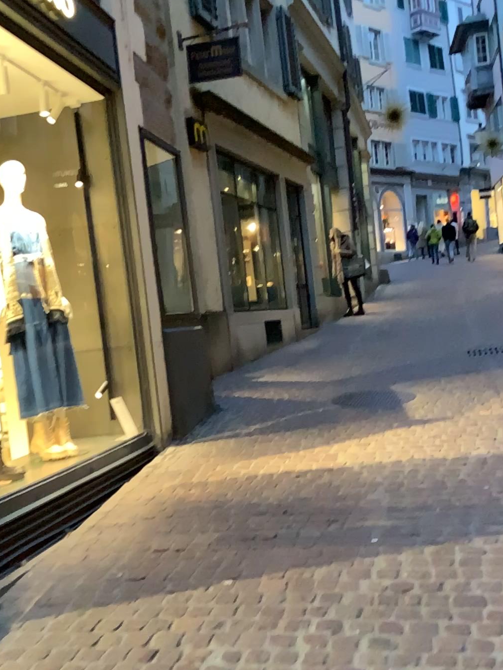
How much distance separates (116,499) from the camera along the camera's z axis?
441cm

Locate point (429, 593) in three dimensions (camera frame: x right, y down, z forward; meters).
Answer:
(0.65, 0.95, 2.90)

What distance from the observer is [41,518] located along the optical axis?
13.0 feet

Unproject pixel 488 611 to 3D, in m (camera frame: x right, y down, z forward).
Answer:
(0.81, 0.95, 2.70)

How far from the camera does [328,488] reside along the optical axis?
4287mm

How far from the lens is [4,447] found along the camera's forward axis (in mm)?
4226

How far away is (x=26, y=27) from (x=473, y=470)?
3548mm

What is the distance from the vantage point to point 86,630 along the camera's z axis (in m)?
2.89

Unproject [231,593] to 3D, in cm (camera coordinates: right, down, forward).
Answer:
(-8, 102, 309)

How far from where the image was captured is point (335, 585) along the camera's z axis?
10.1 ft

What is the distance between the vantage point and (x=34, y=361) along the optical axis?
4.94 meters

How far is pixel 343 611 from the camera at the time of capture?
2.84m

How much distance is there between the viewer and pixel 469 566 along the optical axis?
3.09 meters
